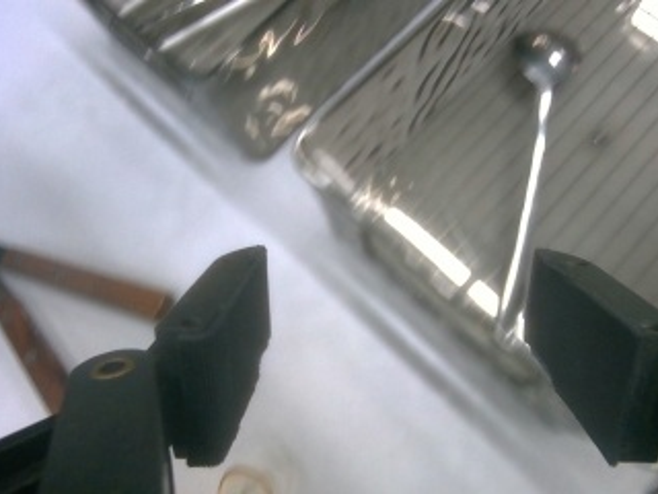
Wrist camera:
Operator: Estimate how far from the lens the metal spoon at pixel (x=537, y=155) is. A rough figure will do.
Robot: 0.22 meters.
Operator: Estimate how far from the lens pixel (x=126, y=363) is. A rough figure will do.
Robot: 0.07 meters.
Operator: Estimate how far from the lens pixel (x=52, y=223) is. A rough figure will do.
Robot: 0.26 meters.
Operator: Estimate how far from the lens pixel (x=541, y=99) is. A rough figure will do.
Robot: 0.23 meters.
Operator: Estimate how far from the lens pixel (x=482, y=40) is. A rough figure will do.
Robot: 0.22 meters.
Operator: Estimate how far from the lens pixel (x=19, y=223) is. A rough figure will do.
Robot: 0.26 meters.
